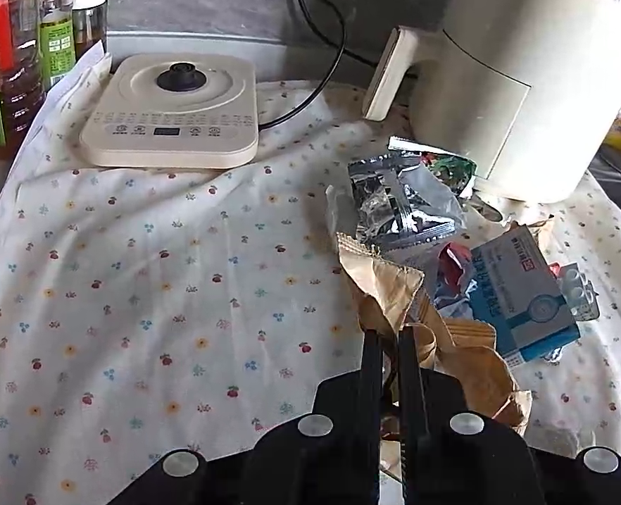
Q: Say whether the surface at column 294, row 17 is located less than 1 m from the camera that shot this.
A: Yes
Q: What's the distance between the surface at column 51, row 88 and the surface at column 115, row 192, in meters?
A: Approximately 0.182 m
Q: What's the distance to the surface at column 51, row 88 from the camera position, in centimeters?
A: Approximately 38.9 cm
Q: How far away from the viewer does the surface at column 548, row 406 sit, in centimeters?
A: Approximately 26.4 cm
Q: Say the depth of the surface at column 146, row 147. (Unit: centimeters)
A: Approximately 35.4 cm
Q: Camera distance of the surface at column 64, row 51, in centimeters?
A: Approximately 37.5 cm
